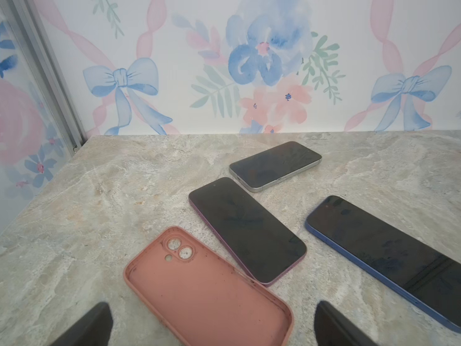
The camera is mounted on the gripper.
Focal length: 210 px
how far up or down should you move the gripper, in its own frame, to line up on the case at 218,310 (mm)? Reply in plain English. Move the gripper 80 millimeters down.
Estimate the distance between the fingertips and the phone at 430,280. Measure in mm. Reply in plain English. The gap is 231 millimeters.
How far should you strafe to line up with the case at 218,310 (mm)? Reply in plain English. 7 millimeters to the right or so.
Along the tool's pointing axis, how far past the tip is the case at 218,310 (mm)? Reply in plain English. Around 59 millimeters to go.
